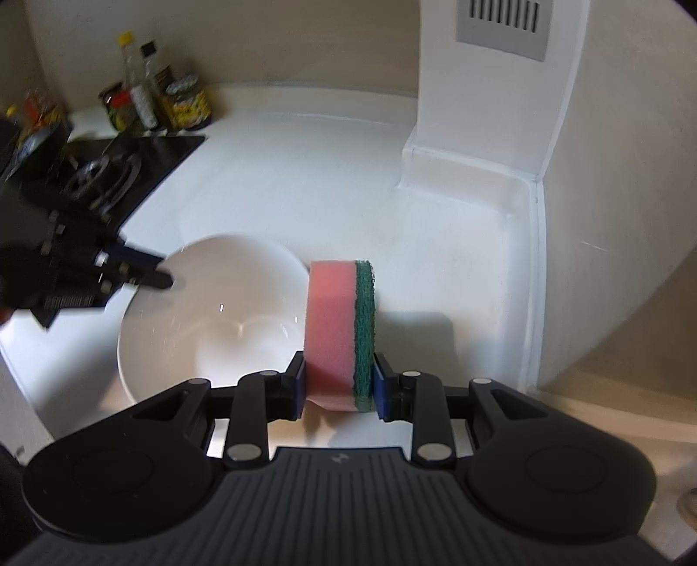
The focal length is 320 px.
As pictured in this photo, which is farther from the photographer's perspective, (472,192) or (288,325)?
(472,192)

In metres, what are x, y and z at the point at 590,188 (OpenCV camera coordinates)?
(0.162, -0.058, 0.158)

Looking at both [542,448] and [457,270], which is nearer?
[542,448]

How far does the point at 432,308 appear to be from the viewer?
28.2cm

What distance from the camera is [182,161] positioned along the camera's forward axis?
1.531 feet

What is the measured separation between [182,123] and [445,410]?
623 mm

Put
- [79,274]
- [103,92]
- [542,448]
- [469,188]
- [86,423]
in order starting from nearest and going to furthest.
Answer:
[542,448]
[79,274]
[86,423]
[469,188]
[103,92]

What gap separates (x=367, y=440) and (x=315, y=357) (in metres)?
0.129

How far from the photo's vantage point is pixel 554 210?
231 mm

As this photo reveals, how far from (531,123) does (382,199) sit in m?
0.188

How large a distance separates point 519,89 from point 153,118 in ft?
2.048

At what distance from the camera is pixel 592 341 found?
121 millimetres

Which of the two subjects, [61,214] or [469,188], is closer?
[61,214]

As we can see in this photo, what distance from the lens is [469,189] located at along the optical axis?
1.097 ft

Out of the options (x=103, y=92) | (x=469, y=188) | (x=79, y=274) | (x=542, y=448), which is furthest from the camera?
(x=103, y=92)

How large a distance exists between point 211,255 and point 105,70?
740mm

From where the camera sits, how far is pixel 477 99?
25.6 centimetres

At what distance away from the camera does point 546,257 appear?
22.9cm

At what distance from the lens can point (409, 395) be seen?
0.095 meters

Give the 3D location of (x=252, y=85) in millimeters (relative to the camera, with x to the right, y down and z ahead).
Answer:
(-147, -336, 486)

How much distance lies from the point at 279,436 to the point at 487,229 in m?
0.288

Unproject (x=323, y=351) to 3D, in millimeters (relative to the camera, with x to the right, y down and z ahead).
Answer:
(-6, 30, 134)

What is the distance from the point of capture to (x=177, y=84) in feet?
1.502
